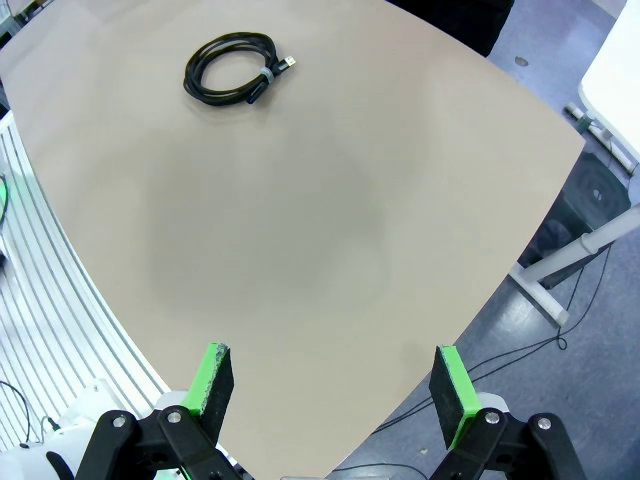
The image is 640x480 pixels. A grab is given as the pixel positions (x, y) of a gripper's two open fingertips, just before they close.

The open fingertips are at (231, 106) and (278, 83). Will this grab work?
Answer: No

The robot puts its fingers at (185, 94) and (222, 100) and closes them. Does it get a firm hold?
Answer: No

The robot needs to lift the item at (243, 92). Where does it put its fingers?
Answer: [[187, 112], [218, 82]]

